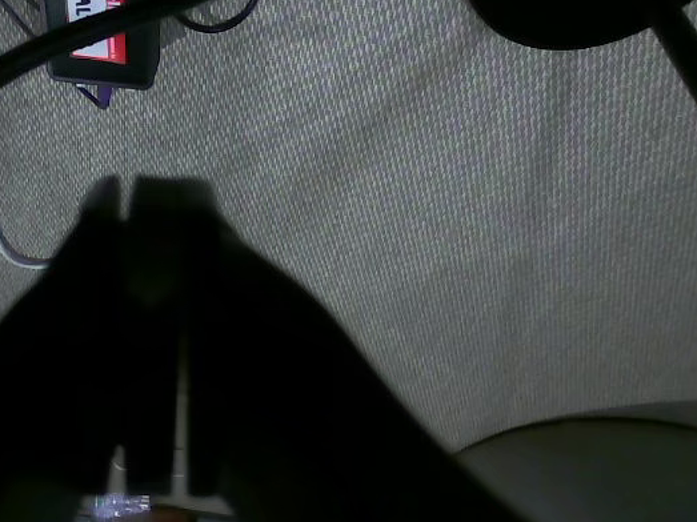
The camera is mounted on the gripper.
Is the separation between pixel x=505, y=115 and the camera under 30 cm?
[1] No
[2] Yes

1

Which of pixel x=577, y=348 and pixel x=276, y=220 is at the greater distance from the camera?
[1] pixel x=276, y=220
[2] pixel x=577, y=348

2

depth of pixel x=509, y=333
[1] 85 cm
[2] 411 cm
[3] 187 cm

1

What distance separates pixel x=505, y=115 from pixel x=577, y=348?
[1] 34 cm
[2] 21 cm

1

